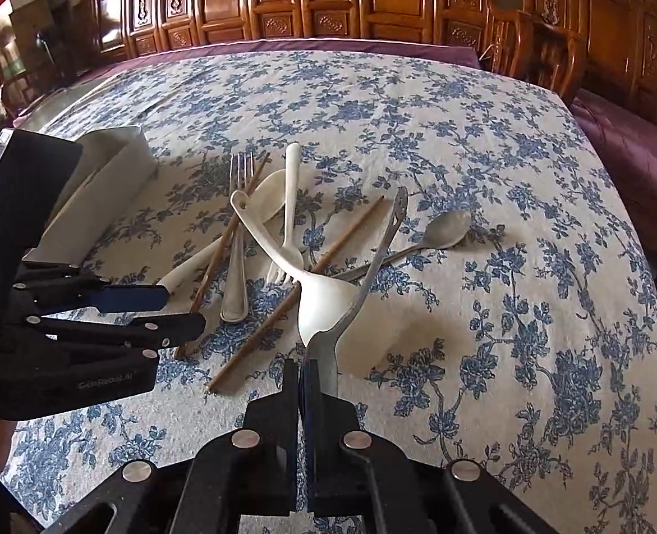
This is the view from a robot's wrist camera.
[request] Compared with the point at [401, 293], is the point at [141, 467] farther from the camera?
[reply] no
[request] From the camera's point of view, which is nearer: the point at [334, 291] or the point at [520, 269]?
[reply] the point at [334, 291]
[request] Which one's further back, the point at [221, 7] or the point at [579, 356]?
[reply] the point at [221, 7]
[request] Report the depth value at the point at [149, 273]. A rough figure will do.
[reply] 25 cm
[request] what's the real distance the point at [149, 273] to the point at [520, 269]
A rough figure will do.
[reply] 30 cm
